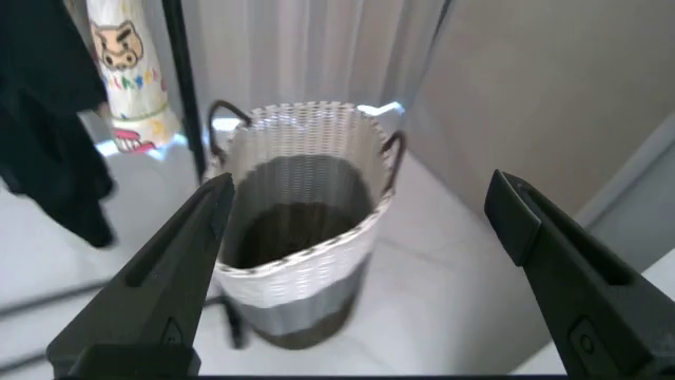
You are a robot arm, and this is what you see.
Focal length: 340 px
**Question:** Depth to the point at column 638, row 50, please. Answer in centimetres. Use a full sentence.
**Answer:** The point at column 638, row 50 appears at a camera distance of 80.8 cm.

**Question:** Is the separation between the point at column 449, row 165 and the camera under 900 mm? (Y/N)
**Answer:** N

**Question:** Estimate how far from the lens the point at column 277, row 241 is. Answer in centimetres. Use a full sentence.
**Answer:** The z-distance from the camera to the point at column 277, row 241 is 100.2 cm.

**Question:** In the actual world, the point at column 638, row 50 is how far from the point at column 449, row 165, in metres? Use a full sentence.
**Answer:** The vector from the point at column 638, row 50 to the point at column 449, row 165 has a length of 0.650 m.

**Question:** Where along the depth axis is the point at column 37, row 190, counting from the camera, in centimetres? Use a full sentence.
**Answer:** Along the camera's viewing axis, the point at column 37, row 190 is 49.9 cm out.

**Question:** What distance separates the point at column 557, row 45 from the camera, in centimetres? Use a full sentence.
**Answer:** The camera sees the point at column 557, row 45 at a depth of 95.4 cm.

